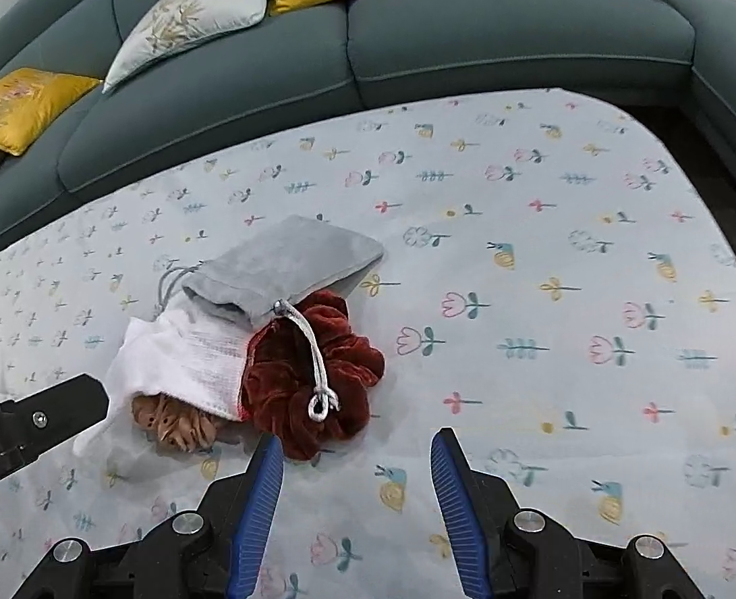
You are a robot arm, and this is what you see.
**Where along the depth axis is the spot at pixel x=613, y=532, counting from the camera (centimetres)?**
13.3 centimetres from the camera.

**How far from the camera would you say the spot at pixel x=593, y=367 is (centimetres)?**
17.5 centimetres.

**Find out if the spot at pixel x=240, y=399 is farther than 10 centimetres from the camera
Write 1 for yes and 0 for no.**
1

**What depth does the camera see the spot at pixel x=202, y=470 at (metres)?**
Maybe 0.192 metres.

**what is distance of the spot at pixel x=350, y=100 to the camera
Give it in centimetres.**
69.1 centimetres from the camera.

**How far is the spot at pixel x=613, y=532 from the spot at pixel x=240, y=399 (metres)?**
That's roughly 0.178 metres.

